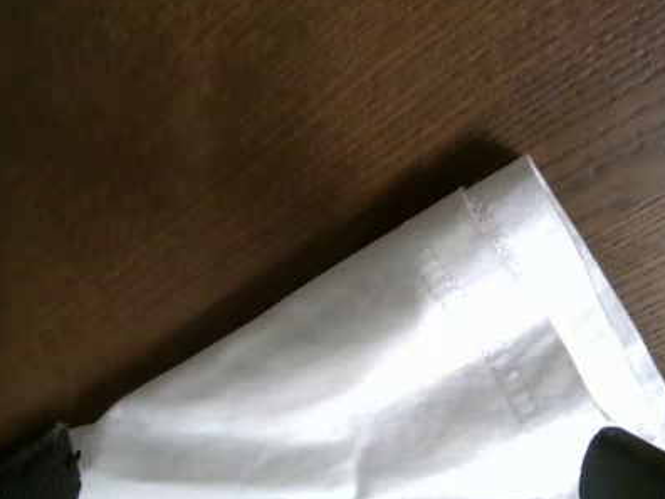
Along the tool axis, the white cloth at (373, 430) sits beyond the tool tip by 57 millimeters.
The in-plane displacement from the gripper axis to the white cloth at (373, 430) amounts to 13 millimeters to the right and 47 millimeters down.
